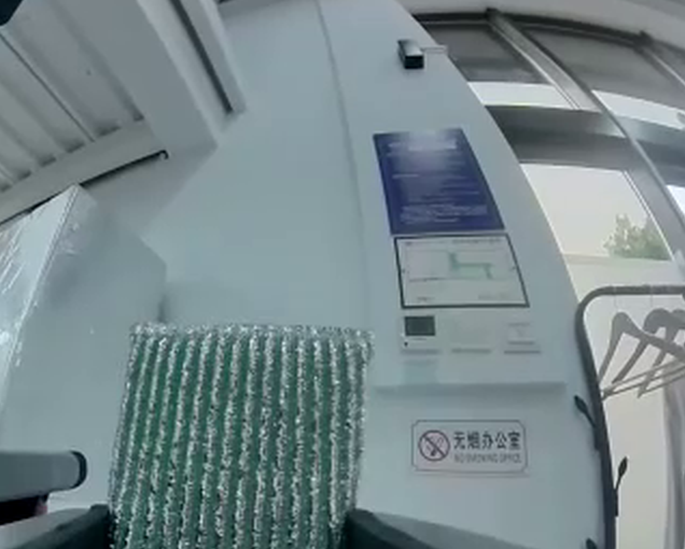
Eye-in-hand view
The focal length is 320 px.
Prompt: Distance from camera to pixel <326, 416>: does it exceed 5 cm? True or false?
Response: True.

Prompt: camera to pixel <397, 496> distance pls
(in centimeters)
Response: 59

Prompt: Which is at a greater distance from the camera, pixel <24, 442> or pixel <466, 302>?
Response: pixel <466, 302>

Prompt: please estimate depth for pixel <117, 522>
(in centimeters)
Response: 6

Prompt: Tell me how far into the scene pixel <199, 429> sits, measured from the camera. (in centimeters)
Response: 8

Prompt: If you measured straight from pixel <326, 416> to pixel <397, 496> with a ruler, what would you get in centimeters?
Response: 65

Prompt: distance camera pixel <179, 59>
(in centimeters)
Response: 105

